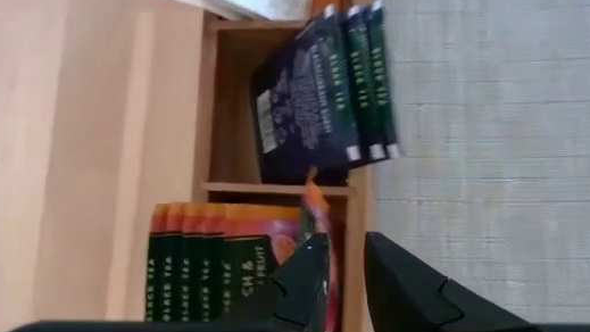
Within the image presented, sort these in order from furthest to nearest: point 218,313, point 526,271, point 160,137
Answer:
point 160,137 → point 526,271 → point 218,313

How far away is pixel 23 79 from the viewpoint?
24.6cm

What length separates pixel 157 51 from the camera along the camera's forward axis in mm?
235

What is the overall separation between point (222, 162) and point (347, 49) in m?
0.078

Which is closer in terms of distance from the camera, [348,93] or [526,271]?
[348,93]

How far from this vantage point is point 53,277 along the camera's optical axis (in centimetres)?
22.3

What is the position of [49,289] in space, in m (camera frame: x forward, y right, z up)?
(0.223, -0.146, -0.074)

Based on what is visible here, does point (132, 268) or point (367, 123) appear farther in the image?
point (132, 268)

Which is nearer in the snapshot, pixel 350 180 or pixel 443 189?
pixel 350 180

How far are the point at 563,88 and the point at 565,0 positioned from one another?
0.166 ft

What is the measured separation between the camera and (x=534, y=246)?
18.5 cm

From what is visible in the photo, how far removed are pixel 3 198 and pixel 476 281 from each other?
11.18 inches

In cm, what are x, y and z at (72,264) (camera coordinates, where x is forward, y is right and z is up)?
(22.3, -13.3, -5.9)

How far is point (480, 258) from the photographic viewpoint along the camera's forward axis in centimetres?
18.8

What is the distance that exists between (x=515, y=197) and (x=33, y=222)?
0.282m

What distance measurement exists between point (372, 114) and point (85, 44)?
0.197 m

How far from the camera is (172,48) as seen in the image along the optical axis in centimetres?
23.4

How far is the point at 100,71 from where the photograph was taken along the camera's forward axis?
0.784ft

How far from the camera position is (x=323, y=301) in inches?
2.75

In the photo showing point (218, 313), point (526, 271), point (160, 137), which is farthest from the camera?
point (160, 137)

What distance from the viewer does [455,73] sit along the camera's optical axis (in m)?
0.205

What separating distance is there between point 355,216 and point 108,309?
0.161 m

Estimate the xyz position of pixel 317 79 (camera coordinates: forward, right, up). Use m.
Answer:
(0.163, 0.010, 0.038)
